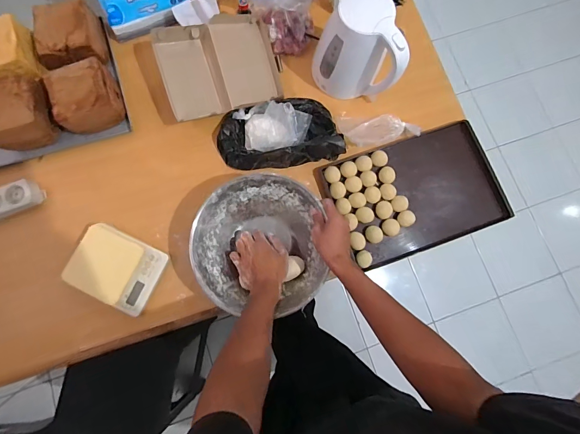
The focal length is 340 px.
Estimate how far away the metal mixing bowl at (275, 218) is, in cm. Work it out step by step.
Opposite edges: (274, 173), (275, 317)
True span: about 28.4 cm
Span in the image = sqrt((275 - 274)^2 + (317 - 173)^2) = 144 px
Depth = focal length * true span / span in the image = 340 * 28.4 / 144 = 67.1 cm
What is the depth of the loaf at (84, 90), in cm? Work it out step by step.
Opposite edges: (73, 63), (97, 132)
True span: about 15.4 cm
Span in the image = sqrt((97 - 73)^2 + (132 - 63)^2) = 73 px
Depth = focal length * true span / span in the image = 340 * 15.4 / 73 = 71.7 cm
